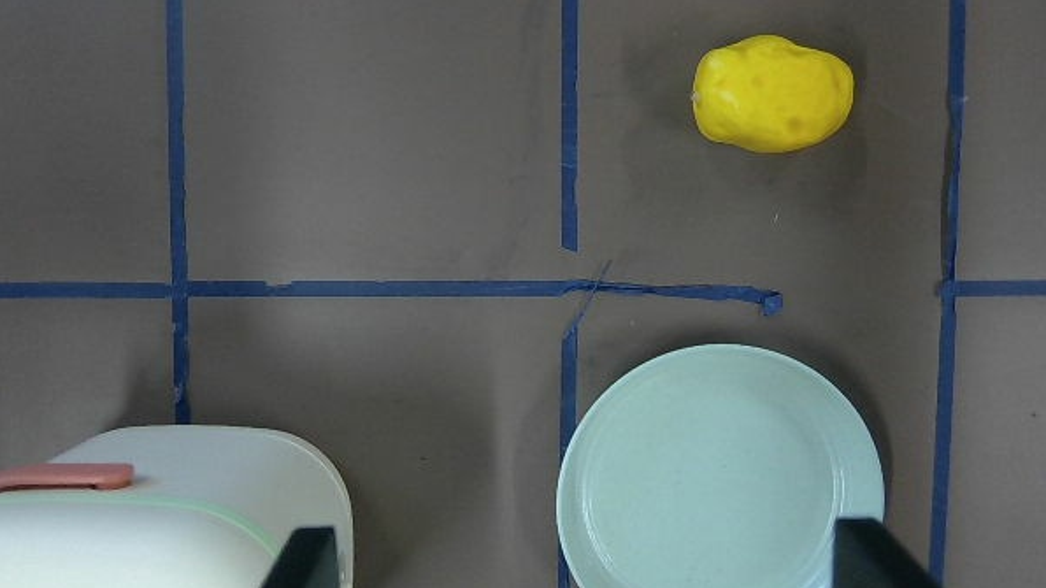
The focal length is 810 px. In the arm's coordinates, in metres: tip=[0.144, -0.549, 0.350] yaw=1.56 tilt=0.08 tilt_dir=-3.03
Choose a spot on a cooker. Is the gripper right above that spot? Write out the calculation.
Cooker: pixel (150, 544)
Spot straight below the gripper: (547, 330)
Gap right in the image ≈ -0.175 m
Gap up in the image ≈ -0.070 m
Image right, in the arm's axes = (cos(yaw), sin(yaw)) = (cos(1.56), sin(1.56)) = (0.011, 1.000)
Image up, in the arm's axes = (-sin(yaw), cos(yaw)) = (-1.000, 0.011)
Move = gap right × image right + gap up × image up = -0.175 × (0.011, 1.000) + (-0.070) × (-1.000, 0.011) = (0.068, -0.176) m
New position = tip + move = (0.144, -0.549) + (0.068, -0.176) = (0.212, -0.725) m
Distance to move = √(0.068² + (-0.176)²) = 0.189 m
Lined up (within 0.02 m)? 0.189 ≥ 0.02, so no
